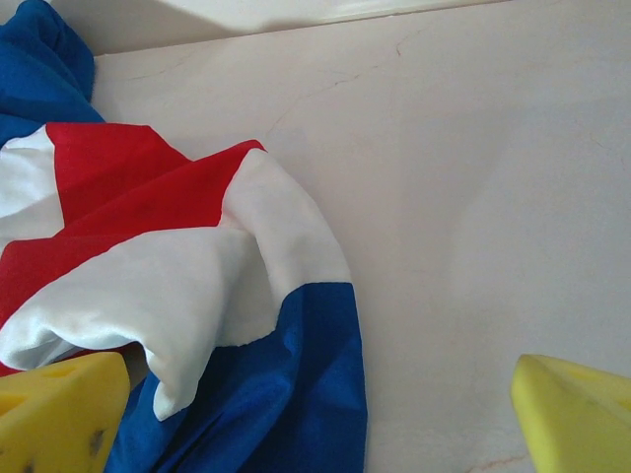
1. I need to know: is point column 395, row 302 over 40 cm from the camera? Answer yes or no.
No.
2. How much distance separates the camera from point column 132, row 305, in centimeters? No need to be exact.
About 11 cm.
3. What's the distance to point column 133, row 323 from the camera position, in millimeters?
About 111 mm.
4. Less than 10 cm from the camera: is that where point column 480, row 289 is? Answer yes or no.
No.
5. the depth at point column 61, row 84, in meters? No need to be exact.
About 0.30 m.
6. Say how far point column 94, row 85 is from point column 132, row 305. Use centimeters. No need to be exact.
About 37 cm.
